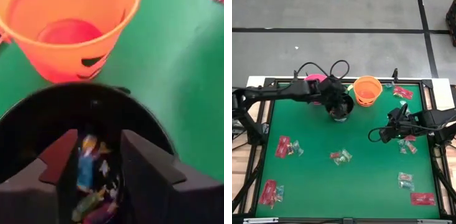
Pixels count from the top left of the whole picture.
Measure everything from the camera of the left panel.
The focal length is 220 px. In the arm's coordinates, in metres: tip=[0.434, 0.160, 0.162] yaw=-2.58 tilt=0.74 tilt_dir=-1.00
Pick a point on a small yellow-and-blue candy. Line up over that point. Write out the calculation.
Small yellow-and-blue candy: at (87, 157)
Going straight down, the gripper lands at: (93, 170)
Gap right in the image ≈ -0.006 m
Gap up in the image ≈ 0.015 m
Image right, in the arm's axes = (cos(yaw), sin(yaw)) = (cos(-2.58), sin(-2.58)) = (-0.846, -0.533)
Image up, in the arm's axes = (-sin(yaw), cos(yaw)) = (0.533, -0.846)
Move = gap right × image right + gap up × image up = -0.006 × (-0.846, -0.533) + 0.015 × (0.533, -0.846) = (0.013, -0.009) m
Goal = tip + move = (0.434, 0.160) + (0.013, -0.009) = (0.447, 0.151) m
Distance to move = √(0.013² + (-0.009)²) = 0.016 m
Lined up to begin with (within 0.02 m)? 0.016 < 0.02, so yes
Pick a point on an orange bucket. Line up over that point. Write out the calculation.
Orange bucket: at (66, 33)
Going straight down, the gripper lands at: (93, 170)
Gap right in the image ≈ -0.034 m
Gap up in the image ≈ 0.192 m
Image right, in the arm's axes = (cos(yaw), sin(yaw)) = (cos(-2.58), sin(-2.58)) = (-0.846, -0.533)
Image up, in the arm's axes = (-sin(yaw), cos(yaw)) = (0.533, -0.846)
Move = gap right × image right + gap up × image up = -0.034 × (-0.846, -0.533) + 0.192 × (0.533, -0.846) = (0.131, -0.144) m
Goal = tip + move = (0.434, 0.160) + (0.131, -0.144) = (0.565, 0.016) m
Distance to move = √(0.131² + (-0.144)²) = 0.195 m
Lined up to begin with (within 0.02 m)? 0.195 ≥ 0.02, so no
